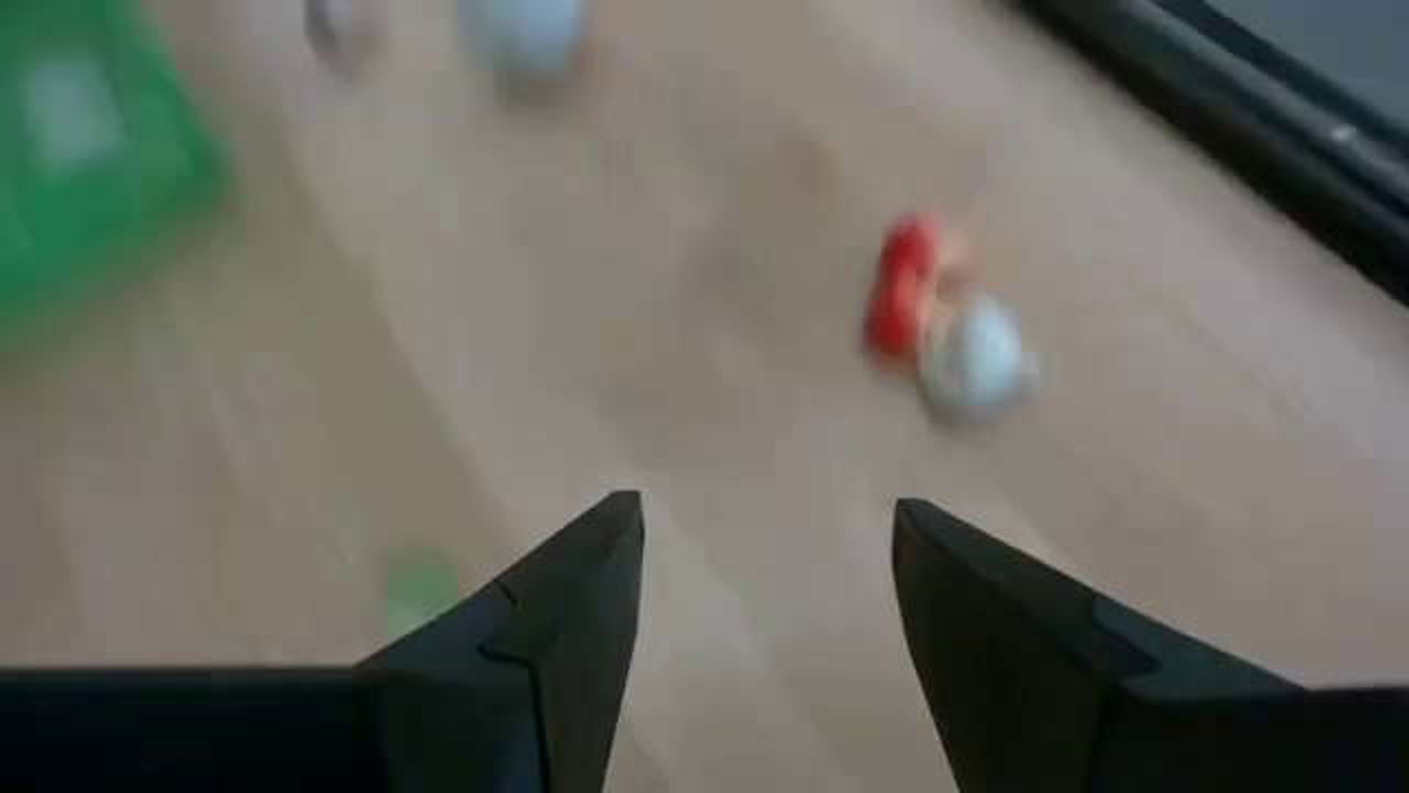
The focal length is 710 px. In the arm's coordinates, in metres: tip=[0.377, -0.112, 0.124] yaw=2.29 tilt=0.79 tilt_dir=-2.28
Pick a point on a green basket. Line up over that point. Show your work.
Green basket: pixel (111, 153)
Spot straight below the gripper: (797, 623)
Gap right in the image ≈ -0.263 m
Gap up in the image ≈ 0.176 m
Image right, in the arm's axes = (cos(yaw), sin(yaw)) = (cos(2.29), sin(2.29)) = (-0.659, 0.752)
Image up, in the arm's axes = (-sin(yaw), cos(yaw)) = (-0.752, -0.659)
Move = gap right · image right + gap up · image up = -0.263 · (-0.659, 0.752) + 0.176 · (-0.752, -0.659) = (0.041, -0.314) m
Target = tip + move = (0.377, -0.112) + (0.041, -0.314) = (0.418, -0.426) m
Length of the move = √(0.041² + (-0.314)²) = 0.317 m
Lined up already (within 0.02 m)? 0.317 ≥ 0.02, so no
